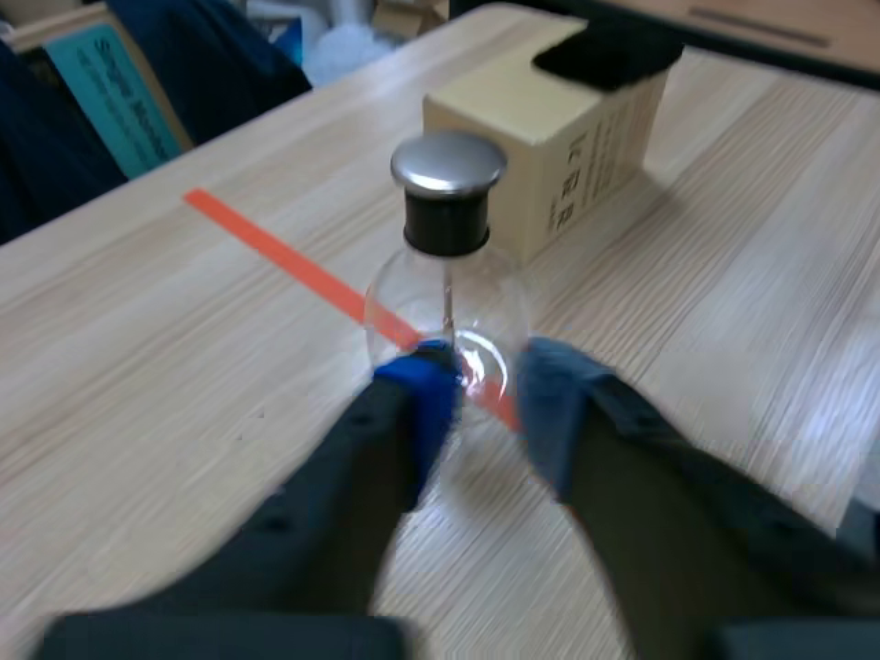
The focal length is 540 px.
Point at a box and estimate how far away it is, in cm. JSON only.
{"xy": [572, 138], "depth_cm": 35.2}
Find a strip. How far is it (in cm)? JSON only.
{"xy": [319, 281], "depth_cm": 40.2}
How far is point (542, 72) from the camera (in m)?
0.376
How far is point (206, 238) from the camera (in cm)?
44.1
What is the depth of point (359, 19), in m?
2.230
